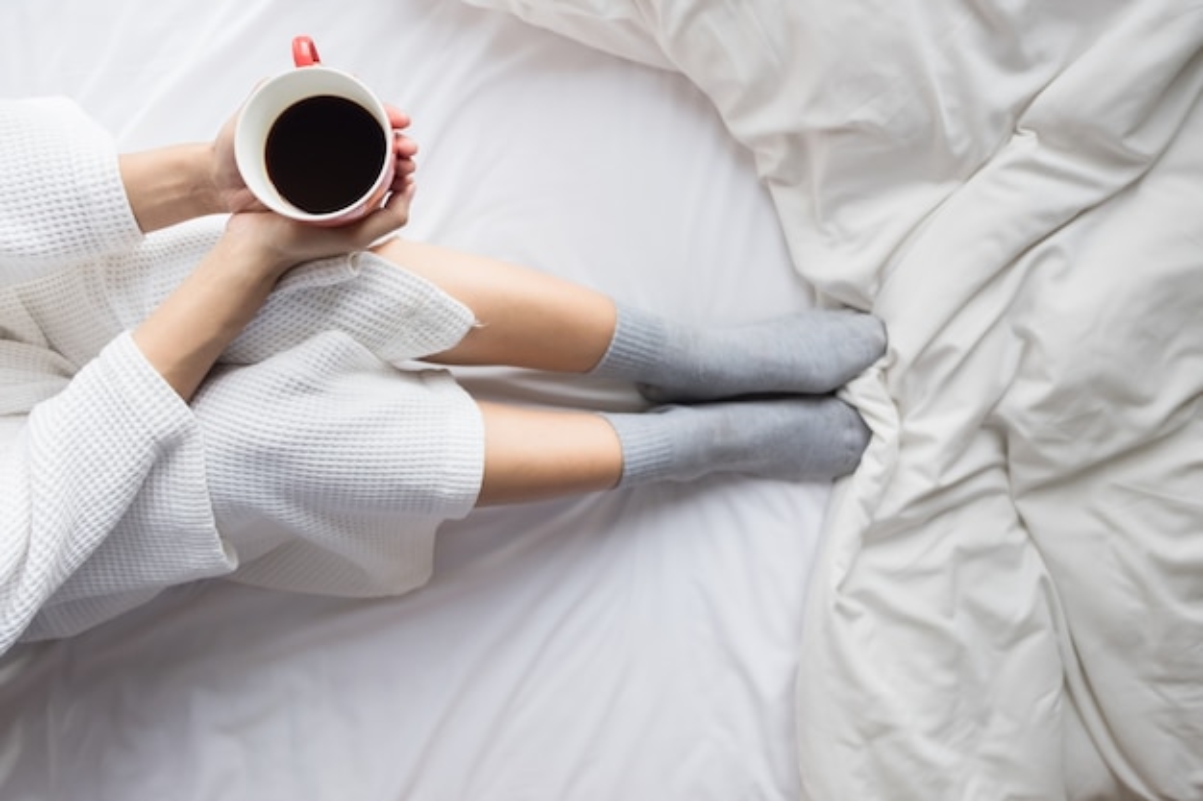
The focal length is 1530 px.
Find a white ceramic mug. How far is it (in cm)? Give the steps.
Pixel: (316, 143)
Edges: (293, 41), (354, 219)
Size in pixels = √((354 − 293)² + (219 − 41)²) = 188 px
Physical size ≈ 10.5 cm
Distance from the camera = focal length × physical size / size in pixels = 1530 × 10.5 / 188 = 85.5 cm
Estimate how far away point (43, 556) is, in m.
0.88
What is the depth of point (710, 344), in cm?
105.5
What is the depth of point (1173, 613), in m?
0.99
